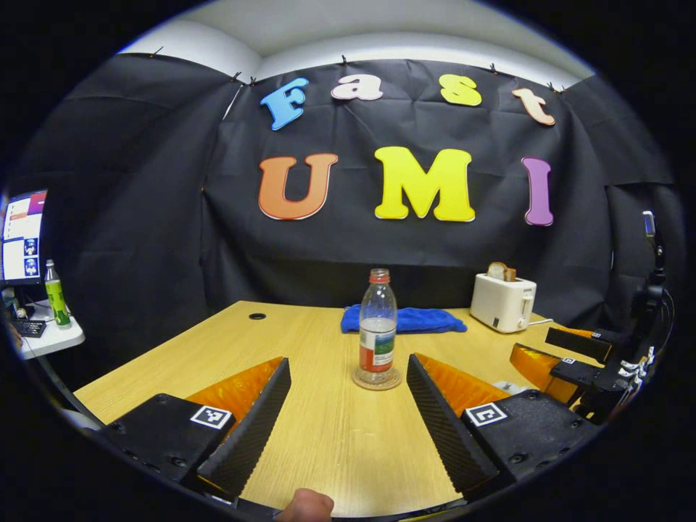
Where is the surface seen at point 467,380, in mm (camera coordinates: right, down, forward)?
(65, 73, 97)

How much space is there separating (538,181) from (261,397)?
1073 millimetres

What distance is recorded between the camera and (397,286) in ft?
2.525

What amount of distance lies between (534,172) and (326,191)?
85.5 cm

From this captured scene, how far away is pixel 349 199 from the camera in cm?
79.0

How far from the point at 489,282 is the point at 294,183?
764 millimetres

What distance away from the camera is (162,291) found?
62.5cm

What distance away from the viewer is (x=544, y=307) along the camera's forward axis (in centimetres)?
66.5

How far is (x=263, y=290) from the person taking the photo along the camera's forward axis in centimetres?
83.5

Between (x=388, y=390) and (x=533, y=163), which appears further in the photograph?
(x=533, y=163)

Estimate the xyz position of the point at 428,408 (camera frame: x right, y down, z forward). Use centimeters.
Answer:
(4.1, 8.6, 9.1)

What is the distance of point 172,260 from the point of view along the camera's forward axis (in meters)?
0.666

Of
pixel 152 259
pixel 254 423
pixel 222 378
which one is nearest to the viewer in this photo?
pixel 254 423

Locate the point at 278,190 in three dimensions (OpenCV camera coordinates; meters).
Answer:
(-0.261, -0.303, 0.809)

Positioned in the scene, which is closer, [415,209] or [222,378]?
[222,378]

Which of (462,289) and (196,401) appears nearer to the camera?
(196,401)

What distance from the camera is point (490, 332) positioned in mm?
528

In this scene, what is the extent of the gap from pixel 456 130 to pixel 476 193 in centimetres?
31.1

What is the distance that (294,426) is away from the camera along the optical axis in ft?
0.754

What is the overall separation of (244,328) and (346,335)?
27.7 centimetres

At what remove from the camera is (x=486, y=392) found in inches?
3.25

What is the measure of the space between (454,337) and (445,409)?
1.722 feet

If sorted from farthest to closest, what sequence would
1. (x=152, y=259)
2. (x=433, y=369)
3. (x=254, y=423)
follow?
(x=152, y=259) → (x=433, y=369) → (x=254, y=423)
